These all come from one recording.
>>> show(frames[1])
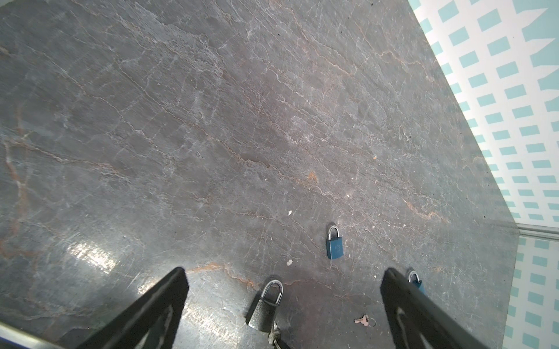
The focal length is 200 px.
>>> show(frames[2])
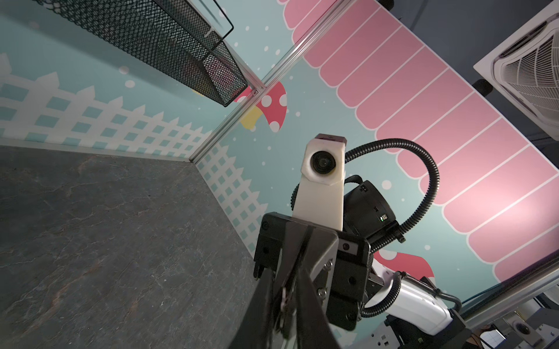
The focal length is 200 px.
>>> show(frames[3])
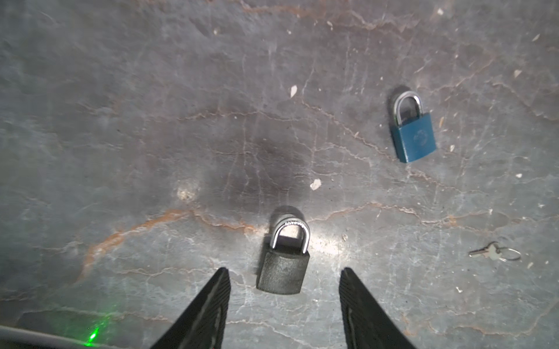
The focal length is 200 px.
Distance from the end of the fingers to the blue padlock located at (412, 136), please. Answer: 11.7 cm
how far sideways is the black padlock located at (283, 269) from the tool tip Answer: Right by 0.1 cm
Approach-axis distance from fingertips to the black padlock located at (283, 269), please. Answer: 2.7 cm
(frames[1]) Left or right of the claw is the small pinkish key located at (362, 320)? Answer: Right
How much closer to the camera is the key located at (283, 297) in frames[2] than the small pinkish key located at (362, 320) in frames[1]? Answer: 20.8 cm
